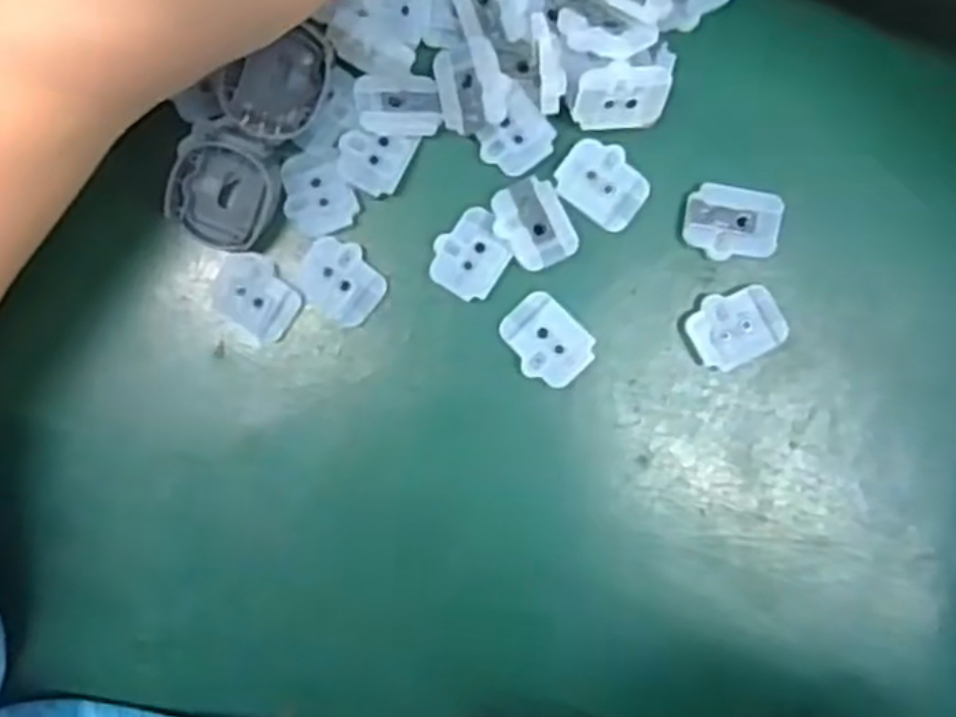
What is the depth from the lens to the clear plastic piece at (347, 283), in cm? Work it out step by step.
Opposite edges: (307, 250), (374, 311)
Real size across the view: about 2.3 cm
Apparent size = sqrt((374 - 307)^2 + (311 - 250)^2) = 91 px
Focal length: about 950 px
Depth = focal length * real size / apparent size = 950 * 2.3 / 91 = 24.0 cm
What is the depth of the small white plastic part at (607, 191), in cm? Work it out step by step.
Opposite edges: (566, 154), (641, 210)
Real size across the view: about 2.3 cm
Apparent size = sqrt((641 - 566)^2 + (210 - 154)^2) = 94 px
Depth = focal length * real size / apparent size = 950 * 2.3 / 94 = 23.2 cm
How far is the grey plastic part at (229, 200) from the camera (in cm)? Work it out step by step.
Opposite edges: (223, 134), (223, 251)
Real size across the view: about 2.9 cm
Apparent size = 251 - 134 = 117 px
Depth = focal length * real size / apparent size = 950 * 2.9 / 117 = 23.5 cm
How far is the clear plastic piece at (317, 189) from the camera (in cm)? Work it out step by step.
Opposite edges: (321, 153), (321, 237)
Real size across the view: about 2.1 cm
Apparent size = 237 - 153 = 84 px
Depth = focal length * real size / apparent size = 950 * 2.1 / 84 = 23.8 cm
